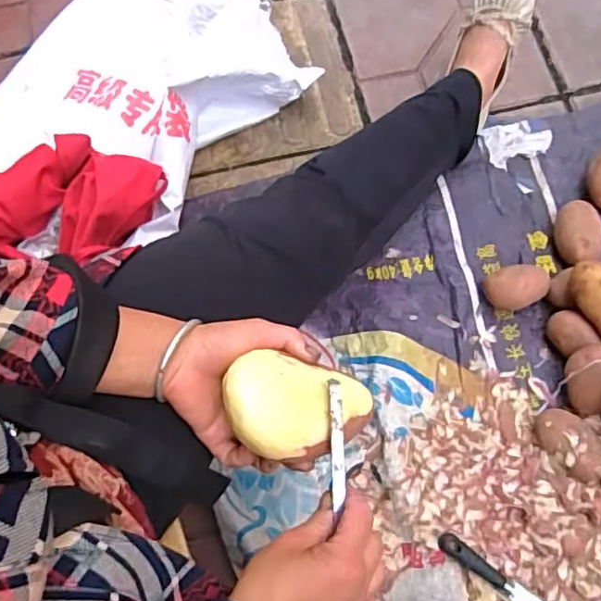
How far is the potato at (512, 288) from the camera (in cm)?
80.9
